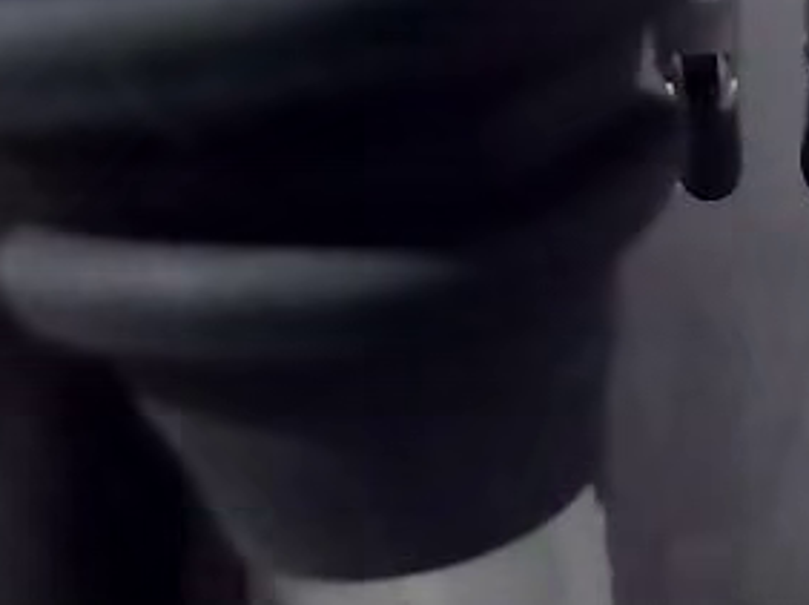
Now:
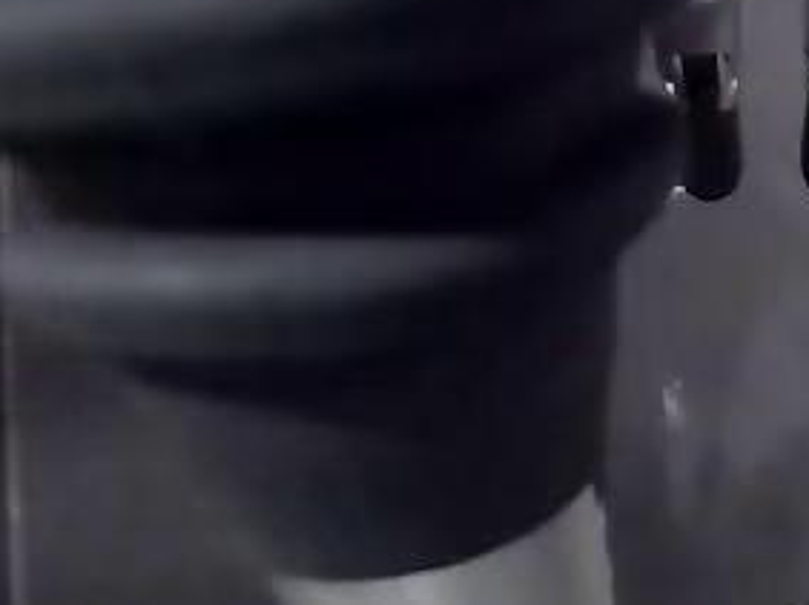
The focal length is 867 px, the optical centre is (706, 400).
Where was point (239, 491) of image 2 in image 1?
on the gripper
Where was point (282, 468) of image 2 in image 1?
on the gripper
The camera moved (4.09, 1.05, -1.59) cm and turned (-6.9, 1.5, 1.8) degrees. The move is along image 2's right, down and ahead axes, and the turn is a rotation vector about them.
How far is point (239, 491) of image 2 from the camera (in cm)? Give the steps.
Match in image 1: it moves with the camera, so can't triangulate
Estimated depth ≈ 5.7 cm
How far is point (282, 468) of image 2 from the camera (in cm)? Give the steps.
Match in image 1: it moves with the camera, so can't triangulate
Estimated depth ≈ 5.5 cm
